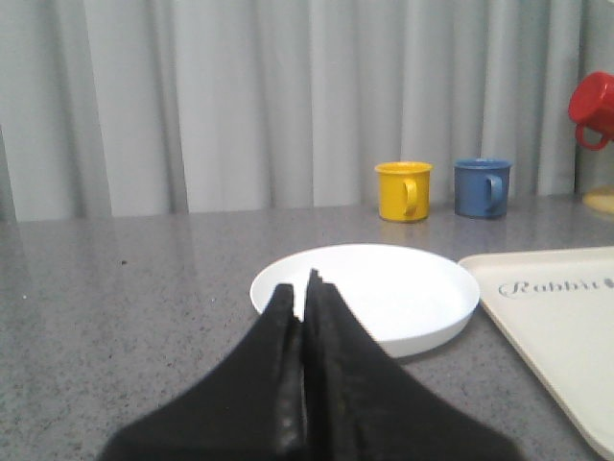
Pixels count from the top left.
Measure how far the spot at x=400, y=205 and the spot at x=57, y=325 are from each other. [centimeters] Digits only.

41.1

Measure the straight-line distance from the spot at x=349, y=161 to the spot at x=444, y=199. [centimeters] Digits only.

16.1

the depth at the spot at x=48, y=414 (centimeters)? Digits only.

28.1

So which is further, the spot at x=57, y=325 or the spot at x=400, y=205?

spot at x=400, y=205

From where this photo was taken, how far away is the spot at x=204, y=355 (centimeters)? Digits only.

33.3

